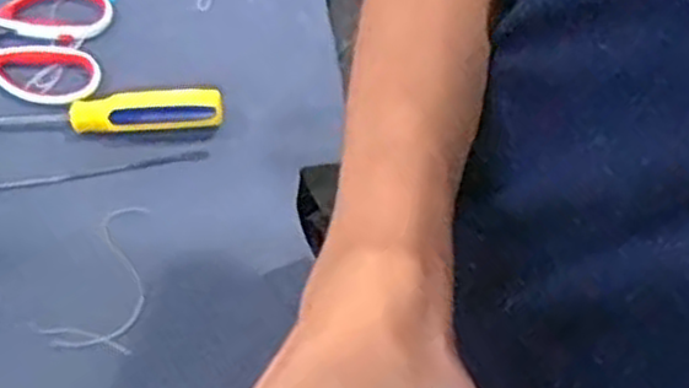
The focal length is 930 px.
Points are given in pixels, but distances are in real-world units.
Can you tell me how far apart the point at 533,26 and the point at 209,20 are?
46.6 centimetres

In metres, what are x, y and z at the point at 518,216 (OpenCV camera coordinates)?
(0.060, 0.008, 0.325)

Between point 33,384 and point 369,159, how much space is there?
1.330 ft

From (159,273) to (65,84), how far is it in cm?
17.6

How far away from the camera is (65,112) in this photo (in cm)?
71.9

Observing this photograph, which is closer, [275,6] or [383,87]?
[383,87]

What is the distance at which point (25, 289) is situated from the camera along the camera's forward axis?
0.661 m

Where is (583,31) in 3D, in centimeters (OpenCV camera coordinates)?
(7.3, -4.9, 28.8)

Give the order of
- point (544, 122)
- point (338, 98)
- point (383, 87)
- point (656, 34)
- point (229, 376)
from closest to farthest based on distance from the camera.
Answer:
point (656, 34), point (544, 122), point (383, 87), point (229, 376), point (338, 98)

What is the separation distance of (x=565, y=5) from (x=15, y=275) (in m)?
0.495

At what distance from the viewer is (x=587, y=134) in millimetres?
292

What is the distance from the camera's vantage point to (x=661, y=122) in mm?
261

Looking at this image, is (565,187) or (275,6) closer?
(565,187)

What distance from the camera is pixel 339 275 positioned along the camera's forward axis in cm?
29.0

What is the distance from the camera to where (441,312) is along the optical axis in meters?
0.282

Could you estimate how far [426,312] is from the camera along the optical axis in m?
0.281

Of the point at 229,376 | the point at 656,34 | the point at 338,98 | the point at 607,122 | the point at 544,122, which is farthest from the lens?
the point at 338,98

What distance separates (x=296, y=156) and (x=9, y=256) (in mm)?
224

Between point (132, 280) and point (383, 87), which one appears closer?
point (383, 87)

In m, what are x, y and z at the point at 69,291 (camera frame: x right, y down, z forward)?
(-0.197, 0.070, 0.661)

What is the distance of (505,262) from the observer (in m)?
0.329

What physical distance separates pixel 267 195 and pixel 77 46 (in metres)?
0.200

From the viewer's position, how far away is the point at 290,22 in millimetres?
753
